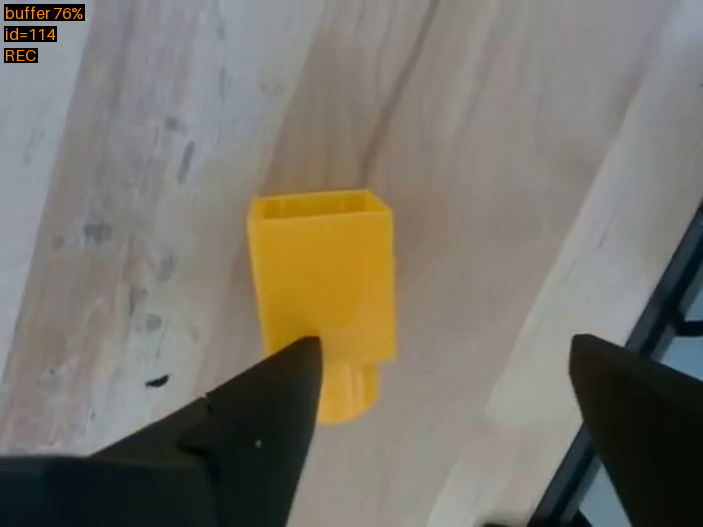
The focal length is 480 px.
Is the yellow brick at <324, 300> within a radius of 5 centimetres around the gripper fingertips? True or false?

True

